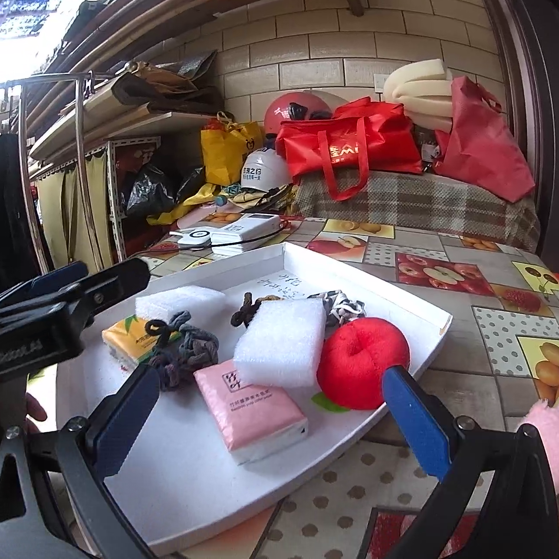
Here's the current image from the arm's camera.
Question: If I'm facing the camera, should I look to my left or right of the red plush apple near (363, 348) to find the white sponge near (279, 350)?
Answer: right

Question: A tight bounding box around the red plush apple must grow to also include the white sponge. Which side edge has to be pushed outward, the left or right one?
Answer: left

